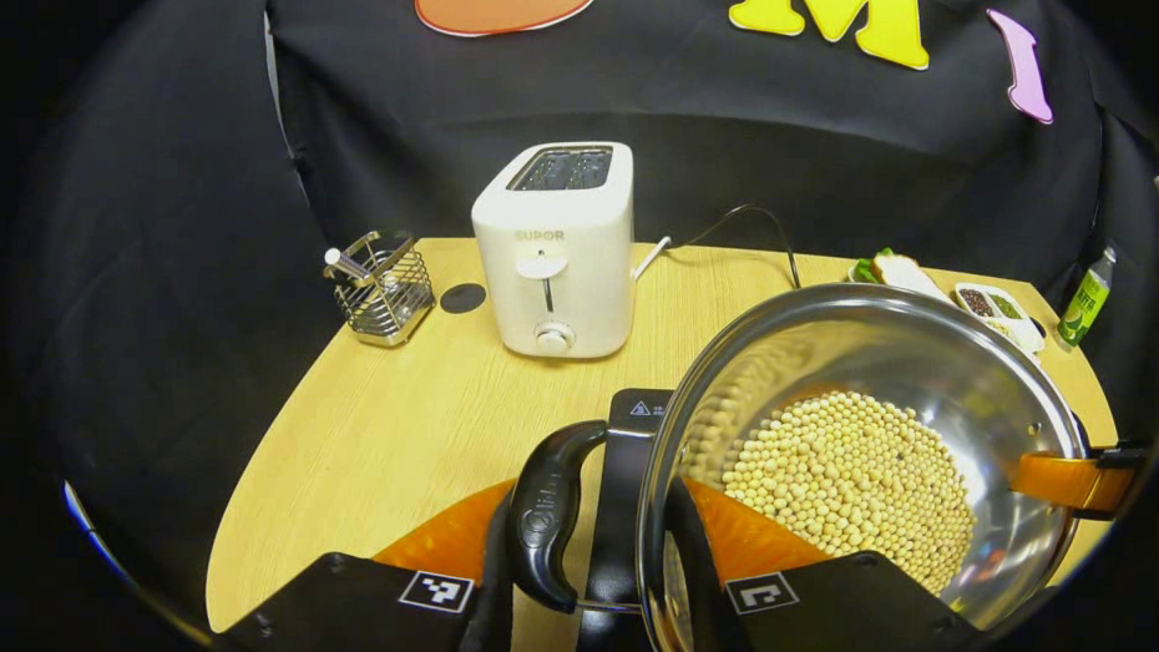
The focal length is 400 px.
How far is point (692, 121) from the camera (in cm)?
49.5
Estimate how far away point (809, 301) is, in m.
0.195
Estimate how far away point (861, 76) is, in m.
0.414
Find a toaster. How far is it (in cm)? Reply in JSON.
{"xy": [551, 212], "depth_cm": 26.7}
